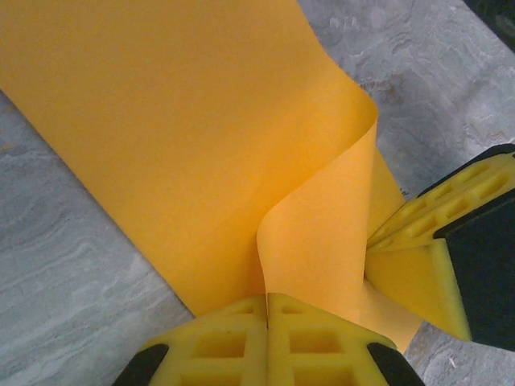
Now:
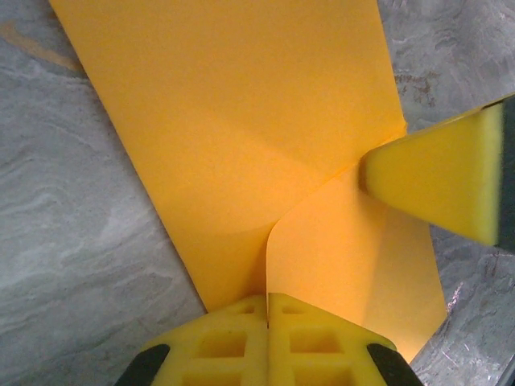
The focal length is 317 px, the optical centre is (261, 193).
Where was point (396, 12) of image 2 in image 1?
[348, 31]
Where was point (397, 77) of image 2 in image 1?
[361, 86]
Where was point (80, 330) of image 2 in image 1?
[126, 348]
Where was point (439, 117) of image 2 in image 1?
[410, 111]
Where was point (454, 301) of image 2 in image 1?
hidden
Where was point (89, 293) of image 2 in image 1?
[129, 317]
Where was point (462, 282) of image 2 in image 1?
hidden
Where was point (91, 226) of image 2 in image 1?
[122, 263]
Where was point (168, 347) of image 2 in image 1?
on the gripper
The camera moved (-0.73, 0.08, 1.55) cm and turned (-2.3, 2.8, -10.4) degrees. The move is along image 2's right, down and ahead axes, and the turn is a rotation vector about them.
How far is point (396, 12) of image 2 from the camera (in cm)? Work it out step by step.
Same point in image 1: (348, 31)
Lens distortion: small
With the camera's turn undone = (348, 31) rotated by (2.3, -2.8, 10.4) degrees = (362, 34)
Shift in x = 362 − 396 = -34 px
Pixels from centre = 362 − 261 = 101 px
Depth = (focal length × move right − pixels from centre × move ahead) ÷ shift = (317 × (-0.73) − 101 × 1.55) ÷ (-34) = (-231.41 − 156.55) ÷ (-34) = -387.96 ÷ (-34) = 11.4 cm
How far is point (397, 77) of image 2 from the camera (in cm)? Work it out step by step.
Same point in image 1: (361, 86)
Lens distortion: small
With the camera's turn undone = (361, 86) rotated by (2.3, -2.8, 10.4) degrees = (364, 92)
Shift in x = 364 − 397 = -33 px
Pixels from centre = 364 − 261 = 103 px
Depth = (focal length × move right − pixels from centre × move ahead) ÷ shift = (317 × (-0.73) − 103 × 1.55) ÷ (-33) = (-231.41 − 159.65) ÷ (-33) = -391.06 ÷ (-33) = 11.9 cm
